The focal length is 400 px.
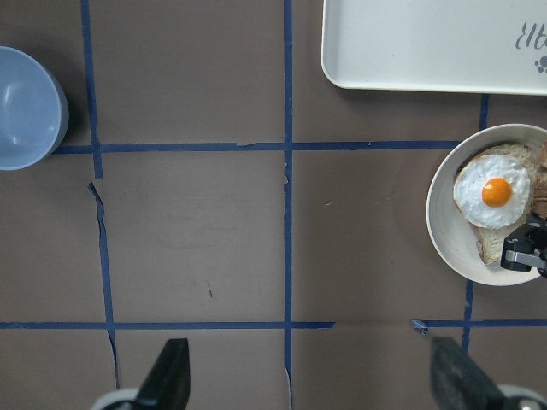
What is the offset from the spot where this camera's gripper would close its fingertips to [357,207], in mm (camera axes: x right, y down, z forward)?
(91, -55, 344)

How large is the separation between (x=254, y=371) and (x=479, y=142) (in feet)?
1.364

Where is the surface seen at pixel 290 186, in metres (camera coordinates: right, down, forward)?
(0.016, -0.022, 0.500)

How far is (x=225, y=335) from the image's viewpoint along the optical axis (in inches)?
21.06

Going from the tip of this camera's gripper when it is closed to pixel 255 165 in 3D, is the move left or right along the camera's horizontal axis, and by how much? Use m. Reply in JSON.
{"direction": "left", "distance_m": 0.039}

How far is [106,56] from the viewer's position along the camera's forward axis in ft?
1.556

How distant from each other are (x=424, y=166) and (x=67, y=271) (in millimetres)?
480

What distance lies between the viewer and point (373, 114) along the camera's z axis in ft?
1.591

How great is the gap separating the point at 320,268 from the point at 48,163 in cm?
37.0

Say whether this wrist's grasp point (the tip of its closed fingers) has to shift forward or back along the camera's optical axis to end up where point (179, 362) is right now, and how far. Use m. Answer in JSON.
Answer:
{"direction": "back", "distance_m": 0.028}

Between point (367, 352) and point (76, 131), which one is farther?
point (367, 352)

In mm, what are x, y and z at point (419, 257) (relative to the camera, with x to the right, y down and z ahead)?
(185, 70, 516)

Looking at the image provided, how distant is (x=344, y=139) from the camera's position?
49.0 centimetres

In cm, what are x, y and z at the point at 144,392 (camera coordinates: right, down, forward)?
(-3.7, 5.3, 11.1)

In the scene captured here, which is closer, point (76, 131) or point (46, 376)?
point (76, 131)

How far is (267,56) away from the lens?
0.474m

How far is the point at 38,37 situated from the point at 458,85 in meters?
0.508

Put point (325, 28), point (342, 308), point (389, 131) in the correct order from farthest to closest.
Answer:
point (342, 308)
point (389, 131)
point (325, 28)

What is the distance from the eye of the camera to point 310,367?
1.779 ft

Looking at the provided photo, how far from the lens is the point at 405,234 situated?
51.1 centimetres

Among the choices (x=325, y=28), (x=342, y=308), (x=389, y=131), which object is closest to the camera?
(x=325, y=28)

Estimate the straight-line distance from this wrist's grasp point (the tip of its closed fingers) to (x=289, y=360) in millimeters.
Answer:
411

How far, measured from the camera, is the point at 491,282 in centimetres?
50.0

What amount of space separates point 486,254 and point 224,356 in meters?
0.368

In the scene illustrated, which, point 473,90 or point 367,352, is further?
point 367,352

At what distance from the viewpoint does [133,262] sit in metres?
0.518

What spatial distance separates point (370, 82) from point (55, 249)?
0.453 metres
